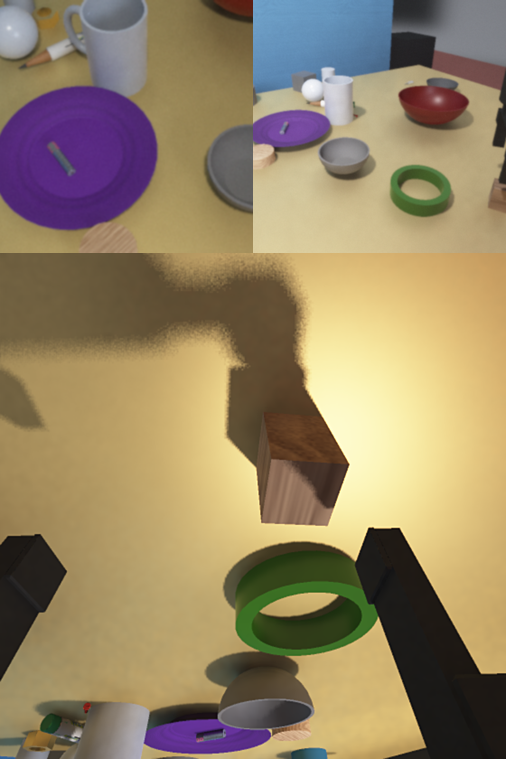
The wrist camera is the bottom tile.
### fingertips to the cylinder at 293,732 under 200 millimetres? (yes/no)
No.

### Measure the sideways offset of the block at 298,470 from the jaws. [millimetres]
Right by 31 millimetres.

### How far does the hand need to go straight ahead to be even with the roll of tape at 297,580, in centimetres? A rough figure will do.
4 centimetres.

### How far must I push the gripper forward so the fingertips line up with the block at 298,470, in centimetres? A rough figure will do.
2 centimetres.

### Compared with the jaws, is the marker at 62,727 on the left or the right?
Left.

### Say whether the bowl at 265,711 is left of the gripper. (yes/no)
No.

